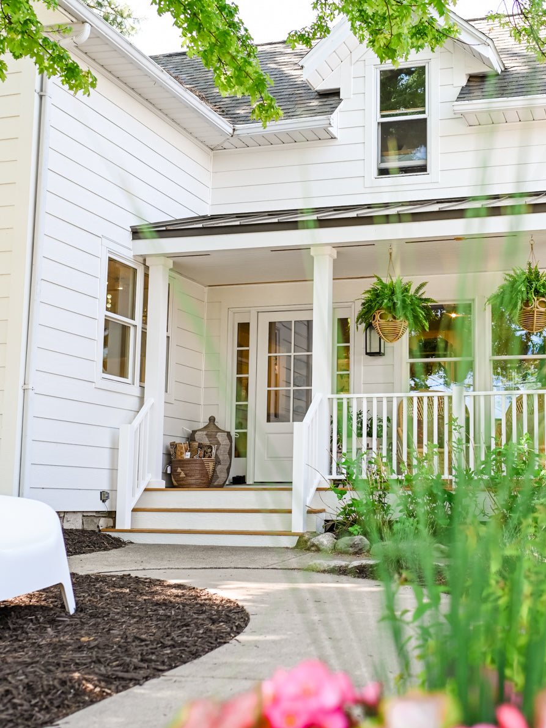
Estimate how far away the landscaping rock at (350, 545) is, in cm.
527.7
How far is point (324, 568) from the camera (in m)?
4.50
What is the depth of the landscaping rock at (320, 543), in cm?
546.5
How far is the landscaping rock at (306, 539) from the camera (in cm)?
570.7
